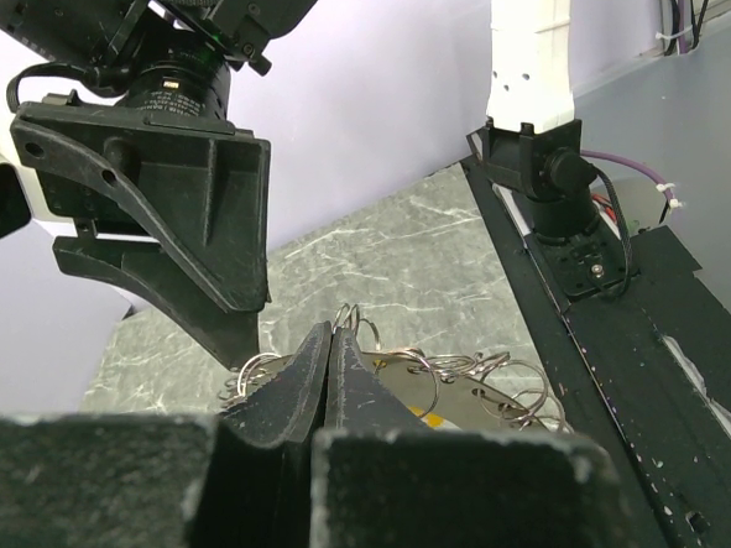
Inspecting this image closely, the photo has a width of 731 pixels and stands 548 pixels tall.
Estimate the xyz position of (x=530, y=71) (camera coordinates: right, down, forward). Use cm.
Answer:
(13.6, -16.7, 40.2)

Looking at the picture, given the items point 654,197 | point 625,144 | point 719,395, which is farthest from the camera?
point 625,144

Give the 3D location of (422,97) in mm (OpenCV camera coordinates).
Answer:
(85, -266, 733)

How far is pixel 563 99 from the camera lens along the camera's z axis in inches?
16.50

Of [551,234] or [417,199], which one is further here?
[417,199]

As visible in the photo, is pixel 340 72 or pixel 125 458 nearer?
pixel 125 458

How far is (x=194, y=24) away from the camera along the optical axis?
0.262 m

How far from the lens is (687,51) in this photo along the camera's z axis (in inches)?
25.92

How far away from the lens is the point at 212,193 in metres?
0.201

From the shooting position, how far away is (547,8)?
37.7 cm

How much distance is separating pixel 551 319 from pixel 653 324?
8.9 cm

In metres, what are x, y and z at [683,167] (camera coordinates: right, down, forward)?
(0.341, -0.114, 0.524)

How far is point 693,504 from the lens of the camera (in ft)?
1.062

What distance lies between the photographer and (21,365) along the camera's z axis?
722mm

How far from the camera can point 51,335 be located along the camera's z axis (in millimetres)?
783

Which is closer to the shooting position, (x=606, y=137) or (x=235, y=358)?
(x=235, y=358)

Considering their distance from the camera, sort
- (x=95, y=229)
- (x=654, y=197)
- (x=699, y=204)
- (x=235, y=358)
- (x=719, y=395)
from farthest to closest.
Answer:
(x=654, y=197), (x=699, y=204), (x=719, y=395), (x=95, y=229), (x=235, y=358)

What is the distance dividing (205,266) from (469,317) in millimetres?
388

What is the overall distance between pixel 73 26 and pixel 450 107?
0.597 metres

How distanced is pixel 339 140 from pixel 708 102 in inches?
19.03

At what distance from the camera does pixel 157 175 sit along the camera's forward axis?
20.3 cm

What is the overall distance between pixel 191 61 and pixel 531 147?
0.954 feet

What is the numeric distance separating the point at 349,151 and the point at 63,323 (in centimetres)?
56.8
